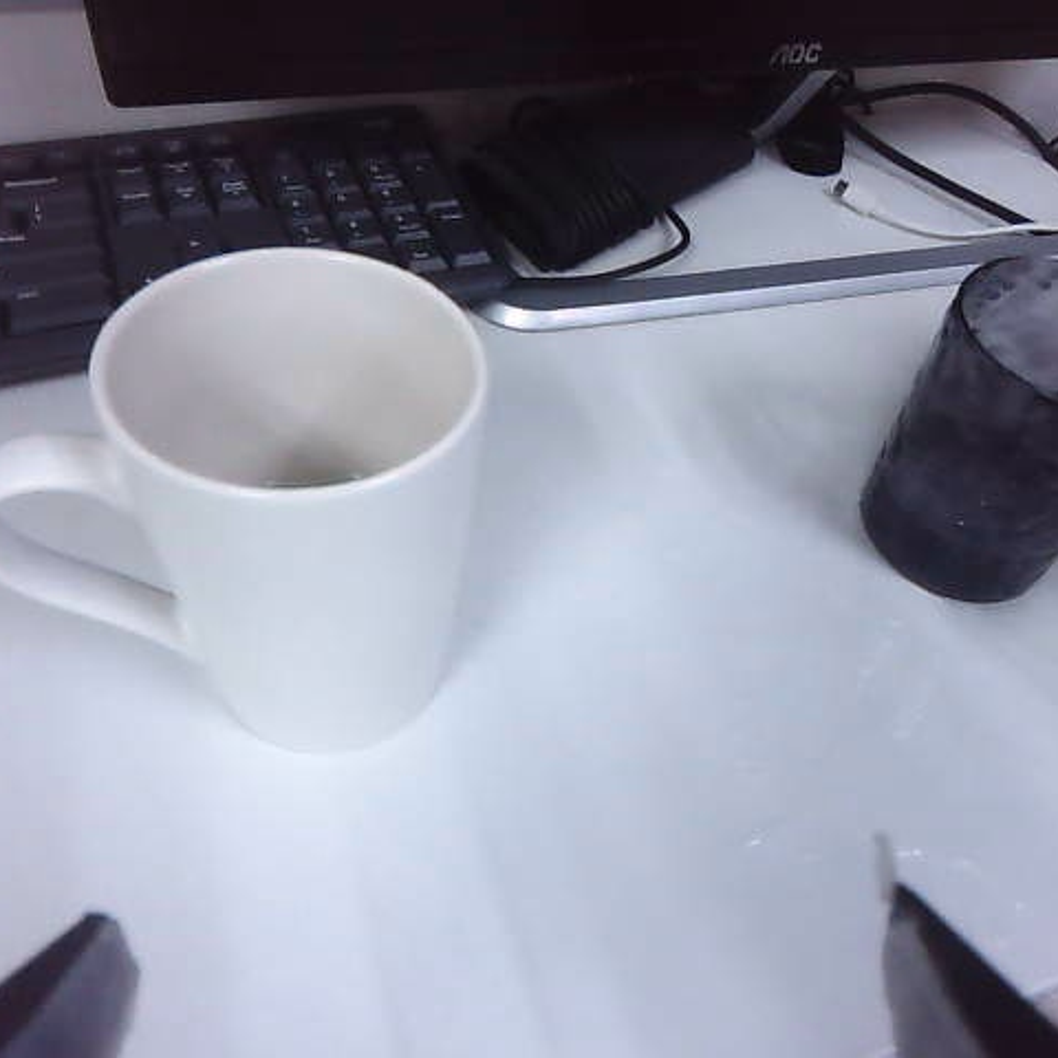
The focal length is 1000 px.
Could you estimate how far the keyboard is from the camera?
The depth is 0.397 m.
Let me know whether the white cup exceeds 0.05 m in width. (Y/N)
Y
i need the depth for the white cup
0.201 m, roughly.
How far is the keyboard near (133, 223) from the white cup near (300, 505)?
That's roughly 0.258 m.
